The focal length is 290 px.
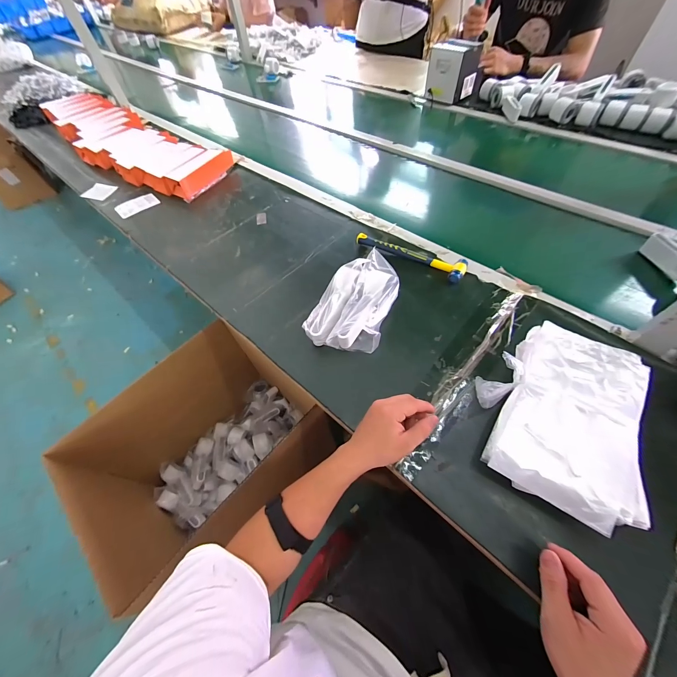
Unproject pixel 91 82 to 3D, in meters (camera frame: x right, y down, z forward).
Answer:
(-1.405, -1.454, 1.640)

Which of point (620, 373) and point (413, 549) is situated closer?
point (620, 373)

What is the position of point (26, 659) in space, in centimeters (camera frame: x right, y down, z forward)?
(-95.8, 98.6, 88.7)

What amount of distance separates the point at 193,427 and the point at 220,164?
2.730 feet

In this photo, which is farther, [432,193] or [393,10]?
[432,193]

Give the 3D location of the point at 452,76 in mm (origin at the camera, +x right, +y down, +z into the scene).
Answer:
(387, -894, 983)

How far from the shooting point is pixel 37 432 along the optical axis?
1.25 metres

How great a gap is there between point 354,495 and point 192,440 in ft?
1.94

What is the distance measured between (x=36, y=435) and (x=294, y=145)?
6.927 feet

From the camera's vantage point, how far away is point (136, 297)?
1681mm

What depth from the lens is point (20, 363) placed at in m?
1.43

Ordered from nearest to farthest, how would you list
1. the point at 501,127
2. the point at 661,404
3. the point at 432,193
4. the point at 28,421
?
the point at 661,404 < the point at 501,127 < the point at 28,421 < the point at 432,193

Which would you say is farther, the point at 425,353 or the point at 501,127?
the point at 501,127

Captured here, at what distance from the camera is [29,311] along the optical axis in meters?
1.64

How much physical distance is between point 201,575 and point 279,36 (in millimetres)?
2167

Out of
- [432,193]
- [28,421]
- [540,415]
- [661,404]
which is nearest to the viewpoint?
[540,415]

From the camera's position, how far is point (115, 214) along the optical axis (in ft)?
2.62

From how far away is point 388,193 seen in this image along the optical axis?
2.08 metres

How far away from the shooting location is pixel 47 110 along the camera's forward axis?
1.15 meters

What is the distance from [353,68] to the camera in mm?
1435

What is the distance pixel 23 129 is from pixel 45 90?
0.42 metres

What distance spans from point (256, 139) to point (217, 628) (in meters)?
2.23

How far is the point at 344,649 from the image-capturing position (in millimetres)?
394
